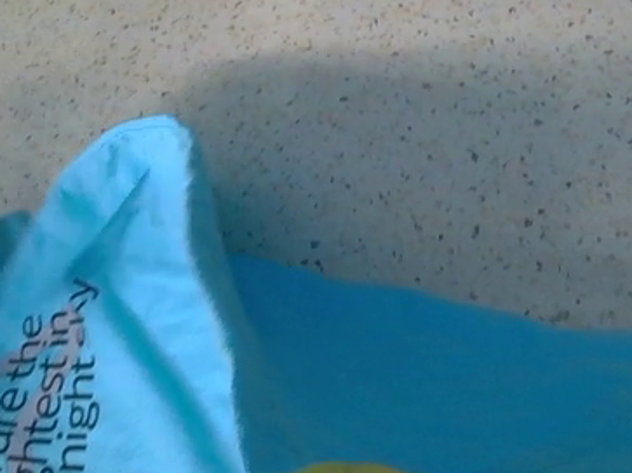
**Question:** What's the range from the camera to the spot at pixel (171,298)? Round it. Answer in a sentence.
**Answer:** The picture puts the spot at pixel (171,298) at a depth of 12 inches.

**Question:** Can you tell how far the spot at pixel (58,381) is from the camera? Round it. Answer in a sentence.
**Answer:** The camera's distance to the spot at pixel (58,381) comes out to 13 inches.

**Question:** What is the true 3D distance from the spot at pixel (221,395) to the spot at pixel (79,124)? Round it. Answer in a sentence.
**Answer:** The actual distance between the spot at pixel (221,395) and the spot at pixel (79,124) is close to 8 inches.

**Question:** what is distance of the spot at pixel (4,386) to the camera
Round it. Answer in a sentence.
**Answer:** The spot at pixel (4,386) is at a depth of 14 inches.

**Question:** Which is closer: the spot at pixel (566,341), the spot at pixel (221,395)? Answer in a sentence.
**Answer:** Looking at the spot at pixel (566,341) and the spot at pixel (221,395), what sits nearer the lens is the spot at pixel (566,341).

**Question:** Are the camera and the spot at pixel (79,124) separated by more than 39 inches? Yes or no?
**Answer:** No

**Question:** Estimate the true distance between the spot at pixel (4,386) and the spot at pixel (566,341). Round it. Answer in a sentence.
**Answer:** Taking depth into account, the spot at pixel (4,386) and the spot at pixel (566,341) are 11 inches apart.

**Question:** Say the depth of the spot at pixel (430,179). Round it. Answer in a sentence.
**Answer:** The camera's distance to the spot at pixel (430,179) comes out to 11 inches.

